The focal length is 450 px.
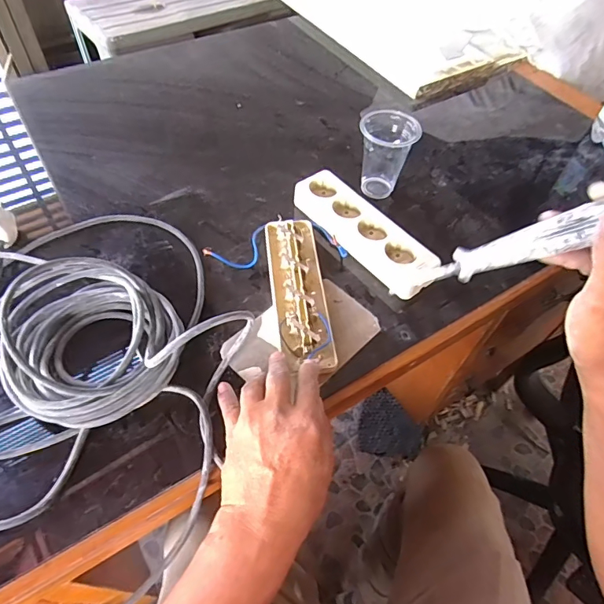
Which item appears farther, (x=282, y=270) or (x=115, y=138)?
(x=115, y=138)

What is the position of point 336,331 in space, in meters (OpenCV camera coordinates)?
(0.037, 0.031, 0.479)

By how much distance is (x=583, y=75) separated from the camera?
84.8cm

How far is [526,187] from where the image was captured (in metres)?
0.641

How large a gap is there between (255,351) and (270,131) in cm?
38.0

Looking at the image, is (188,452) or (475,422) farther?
(475,422)

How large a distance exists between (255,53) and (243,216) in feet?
1.395

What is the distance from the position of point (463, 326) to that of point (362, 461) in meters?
0.751

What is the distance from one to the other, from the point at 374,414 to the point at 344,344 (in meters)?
0.807

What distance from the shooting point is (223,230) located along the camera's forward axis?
555 millimetres

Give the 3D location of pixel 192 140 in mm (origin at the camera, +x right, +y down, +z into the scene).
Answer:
(-161, -237, 660)

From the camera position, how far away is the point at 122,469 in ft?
1.264

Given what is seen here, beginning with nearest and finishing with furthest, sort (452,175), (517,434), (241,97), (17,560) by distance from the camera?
(17,560), (452,175), (241,97), (517,434)

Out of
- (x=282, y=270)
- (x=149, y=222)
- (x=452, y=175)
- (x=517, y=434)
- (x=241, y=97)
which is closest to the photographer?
(x=282, y=270)

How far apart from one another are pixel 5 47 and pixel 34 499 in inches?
94.86

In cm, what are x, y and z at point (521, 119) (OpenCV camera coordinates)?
(37.0, -30.6, 75.5)

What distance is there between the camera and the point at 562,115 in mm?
761

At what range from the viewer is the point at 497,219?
0.590 m

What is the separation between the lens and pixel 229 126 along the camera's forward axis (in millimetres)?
683

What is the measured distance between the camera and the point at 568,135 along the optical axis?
74.8 centimetres

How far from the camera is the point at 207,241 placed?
54.3 cm

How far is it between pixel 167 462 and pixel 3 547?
131 mm

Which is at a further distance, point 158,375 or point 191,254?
point 191,254
